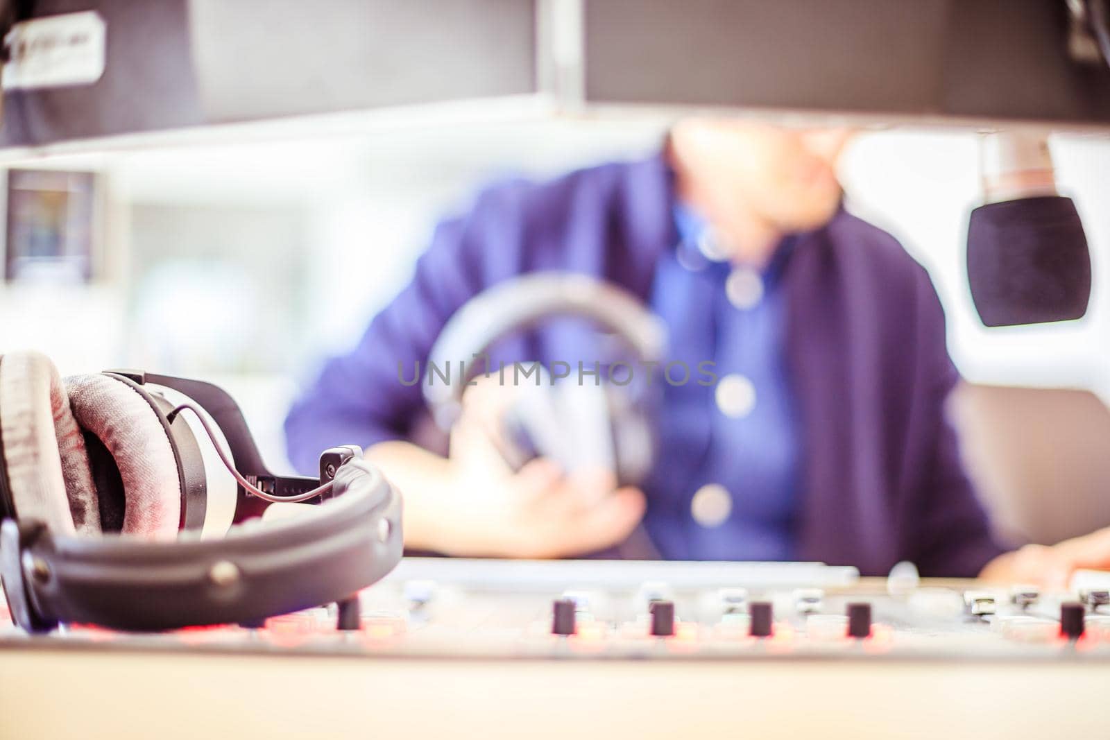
How much is the width of the black headphone at (549, 405) (millimeters)? No need to be exact. -> 178 mm or so.
Ignore everything else; how wide is the studio microphone at (1025, 238) (millimeters)? No need to be exact. -> It measures about 58 mm.
Determine the length of the headphone headband at (530, 312). Use millimeters. No need to be exact. -> I'd guess 189 mm.
